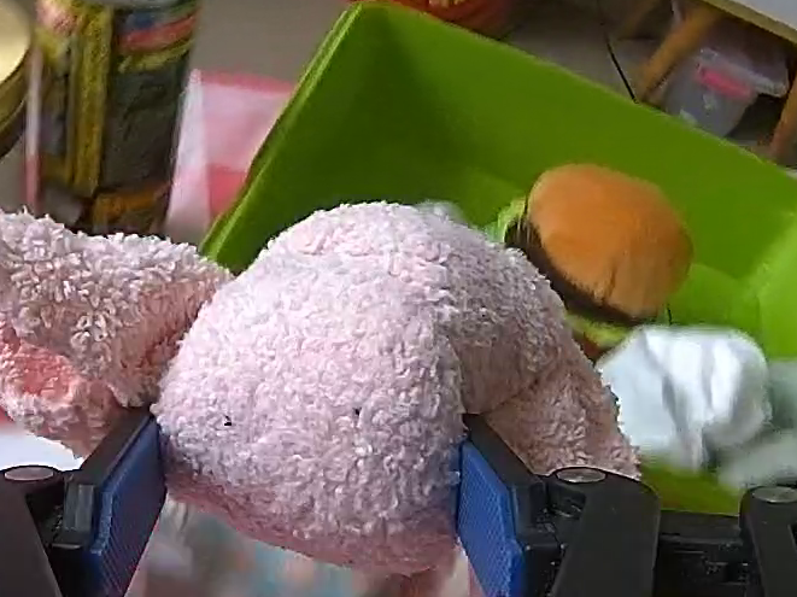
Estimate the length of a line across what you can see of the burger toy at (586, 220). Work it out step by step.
Real span ≈ 6.7 cm
Edge pixels: (540, 174), (668, 302)
Span in the image = sqrt((668 - 540)^2 + (302 - 174)^2) = 181 px
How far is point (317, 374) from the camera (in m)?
0.127
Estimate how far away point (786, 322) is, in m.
0.377
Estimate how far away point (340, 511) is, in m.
0.122
